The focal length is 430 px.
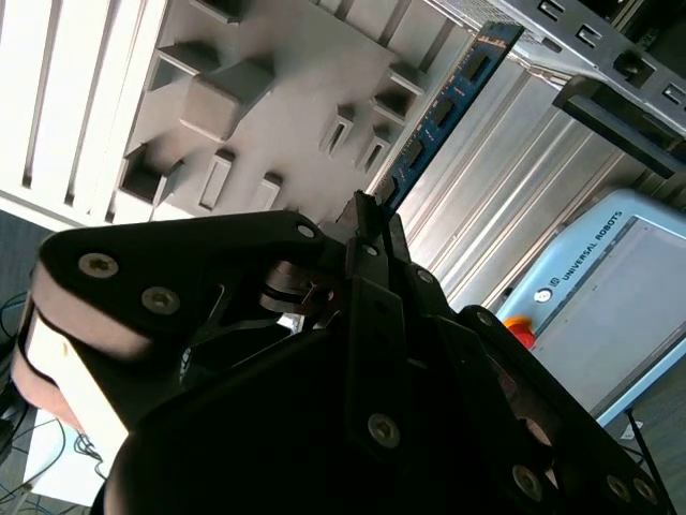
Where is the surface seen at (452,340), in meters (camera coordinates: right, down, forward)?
(0.025, 0.020, 0.096)

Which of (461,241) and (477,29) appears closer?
(477,29)

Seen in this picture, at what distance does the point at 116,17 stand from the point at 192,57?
0.229ft

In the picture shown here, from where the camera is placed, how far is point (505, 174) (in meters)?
0.395

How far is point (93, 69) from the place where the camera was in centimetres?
34.9

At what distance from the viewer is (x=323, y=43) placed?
33.6 cm

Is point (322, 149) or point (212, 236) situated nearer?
point (212, 236)

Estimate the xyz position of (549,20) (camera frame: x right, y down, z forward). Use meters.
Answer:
(0.090, -0.102, 0.183)

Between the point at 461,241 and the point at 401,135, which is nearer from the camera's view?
the point at 401,135

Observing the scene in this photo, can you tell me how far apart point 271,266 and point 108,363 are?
0.152 ft

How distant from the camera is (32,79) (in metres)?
0.354

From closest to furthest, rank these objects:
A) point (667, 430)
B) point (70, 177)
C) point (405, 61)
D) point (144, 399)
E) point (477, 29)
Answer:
point (144, 399) → point (477, 29) → point (405, 61) → point (70, 177) → point (667, 430)

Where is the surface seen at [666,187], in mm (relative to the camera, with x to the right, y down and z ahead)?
(307, -63, 397)

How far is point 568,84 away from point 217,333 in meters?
0.240

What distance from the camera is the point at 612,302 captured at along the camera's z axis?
435 mm

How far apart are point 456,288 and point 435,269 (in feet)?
0.112

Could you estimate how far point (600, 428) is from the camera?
98 mm

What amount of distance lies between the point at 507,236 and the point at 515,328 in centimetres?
9.3

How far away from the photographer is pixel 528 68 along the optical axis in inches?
12.89

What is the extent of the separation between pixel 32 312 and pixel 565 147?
0.413 metres

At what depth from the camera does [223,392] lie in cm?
6.8

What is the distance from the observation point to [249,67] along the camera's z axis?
33.1 cm

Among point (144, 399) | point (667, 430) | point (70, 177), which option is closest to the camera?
point (144, 399)
